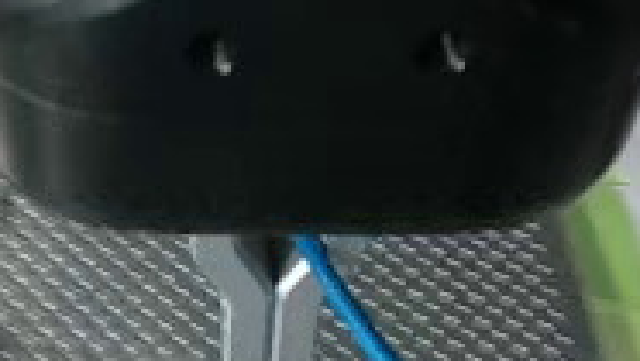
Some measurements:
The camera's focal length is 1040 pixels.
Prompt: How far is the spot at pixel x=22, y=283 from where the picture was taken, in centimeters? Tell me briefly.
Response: Maybe 62.3 cm.

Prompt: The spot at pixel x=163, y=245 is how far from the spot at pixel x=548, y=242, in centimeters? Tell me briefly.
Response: Estimated: 26.2 cm.

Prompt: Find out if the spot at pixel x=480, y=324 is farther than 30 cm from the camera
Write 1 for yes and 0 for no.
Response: 1

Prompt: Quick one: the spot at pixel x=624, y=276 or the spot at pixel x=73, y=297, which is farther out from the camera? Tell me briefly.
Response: The spot at pixel x=624, y=276, I'd say.

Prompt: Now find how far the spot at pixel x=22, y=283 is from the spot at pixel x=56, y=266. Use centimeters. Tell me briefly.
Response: It's about 2.6 cm.

